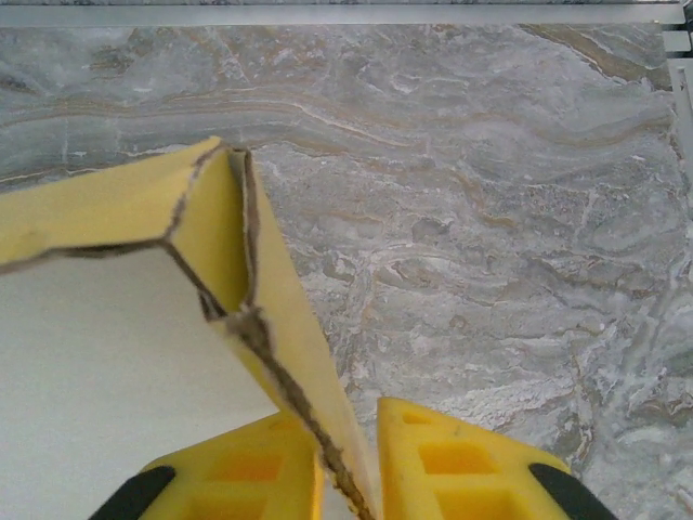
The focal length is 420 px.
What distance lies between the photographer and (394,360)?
13.00 inches

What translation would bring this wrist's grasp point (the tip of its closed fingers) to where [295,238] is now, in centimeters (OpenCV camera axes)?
(-4.3, -5.3, 24.3)

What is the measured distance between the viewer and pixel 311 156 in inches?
13.66

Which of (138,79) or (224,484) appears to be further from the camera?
(138,79)

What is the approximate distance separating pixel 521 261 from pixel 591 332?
8.3 centimetres

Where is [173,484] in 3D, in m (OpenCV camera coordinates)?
(-0.025, 0.032, 0.060)

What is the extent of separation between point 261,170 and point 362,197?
0.08 metres

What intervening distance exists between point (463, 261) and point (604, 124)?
0.615ft

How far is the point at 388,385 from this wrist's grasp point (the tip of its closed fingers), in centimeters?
24.3

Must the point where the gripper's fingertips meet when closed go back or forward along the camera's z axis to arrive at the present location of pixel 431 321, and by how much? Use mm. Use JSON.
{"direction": "forward", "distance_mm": 244}

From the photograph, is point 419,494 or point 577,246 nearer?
point 419,494

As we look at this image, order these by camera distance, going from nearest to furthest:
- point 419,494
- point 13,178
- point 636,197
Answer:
point 419,494 → point 13,178 → point 636,197

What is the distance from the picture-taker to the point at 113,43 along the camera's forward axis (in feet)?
1.13

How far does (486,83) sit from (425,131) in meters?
0.07

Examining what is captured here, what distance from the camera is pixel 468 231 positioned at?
1.152 feet

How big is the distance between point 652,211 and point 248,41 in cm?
38.2

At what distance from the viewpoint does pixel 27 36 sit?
33.8 cm

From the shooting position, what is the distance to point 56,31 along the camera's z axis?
0.34 m

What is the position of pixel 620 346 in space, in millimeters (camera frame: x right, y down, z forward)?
(228, 72, 350)

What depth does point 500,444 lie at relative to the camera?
0.07 meters

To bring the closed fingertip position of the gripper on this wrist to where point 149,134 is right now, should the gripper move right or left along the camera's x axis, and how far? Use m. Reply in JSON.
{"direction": "left", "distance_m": 0.160}

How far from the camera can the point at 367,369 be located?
32.7 centimetres

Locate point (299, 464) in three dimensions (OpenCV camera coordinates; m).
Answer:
(-0.008, 0.031, 0.065)

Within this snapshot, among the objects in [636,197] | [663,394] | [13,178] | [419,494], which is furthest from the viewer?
[636,197]

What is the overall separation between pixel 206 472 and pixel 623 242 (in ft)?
1.31

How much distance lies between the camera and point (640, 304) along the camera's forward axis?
0.36 m
